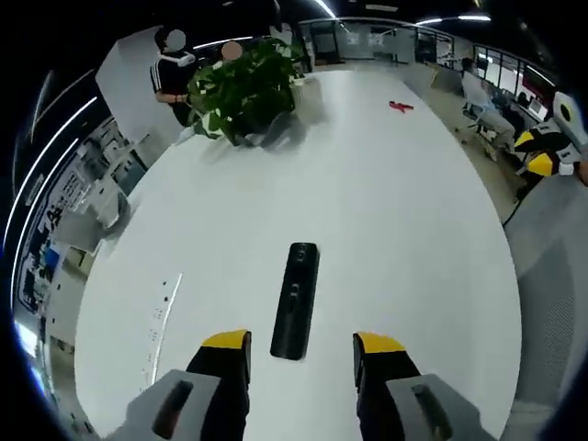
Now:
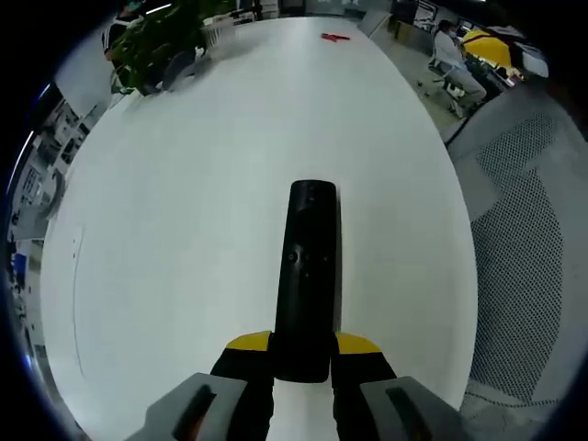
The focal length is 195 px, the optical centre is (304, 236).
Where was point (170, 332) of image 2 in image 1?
[334, 383]
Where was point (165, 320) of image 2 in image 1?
[330, 374]
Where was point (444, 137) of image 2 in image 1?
[502, 218]
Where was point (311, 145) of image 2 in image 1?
[432, 238]
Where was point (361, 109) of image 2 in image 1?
[453, 202]
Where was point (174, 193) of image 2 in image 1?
[329, 269]
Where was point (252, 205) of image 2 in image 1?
[403, 286]
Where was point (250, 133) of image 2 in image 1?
[386, 223]
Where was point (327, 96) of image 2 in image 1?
[429, 189]
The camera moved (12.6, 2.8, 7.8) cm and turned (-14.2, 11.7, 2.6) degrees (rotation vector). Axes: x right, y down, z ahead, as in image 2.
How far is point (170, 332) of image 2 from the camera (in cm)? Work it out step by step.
In image 1: (334, 383)
Lens distortion: too large to triangulate
Depth ≈ 13.4 cm
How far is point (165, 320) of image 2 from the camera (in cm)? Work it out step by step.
In image 1: (330, 374)
Lens distortion: too large to triangulate
Depth ≈ 13.7 cm
